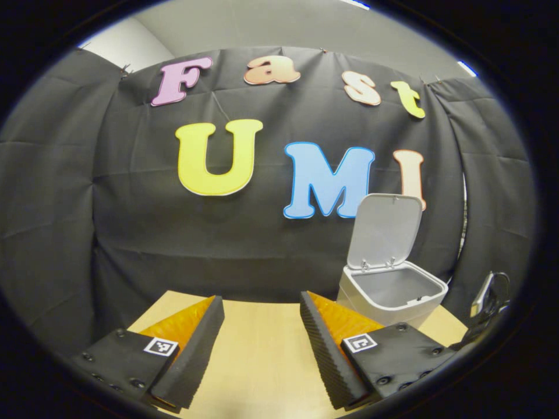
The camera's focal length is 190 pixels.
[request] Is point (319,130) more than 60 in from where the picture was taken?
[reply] Nope.
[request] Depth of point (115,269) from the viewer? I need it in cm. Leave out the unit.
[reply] 64.7
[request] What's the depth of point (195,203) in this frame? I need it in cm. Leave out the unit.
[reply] 68.5
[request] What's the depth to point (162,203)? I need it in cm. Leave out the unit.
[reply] 66.3
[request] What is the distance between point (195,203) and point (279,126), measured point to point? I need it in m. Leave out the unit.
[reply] 0.497
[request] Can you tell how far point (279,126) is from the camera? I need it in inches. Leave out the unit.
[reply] 27.7
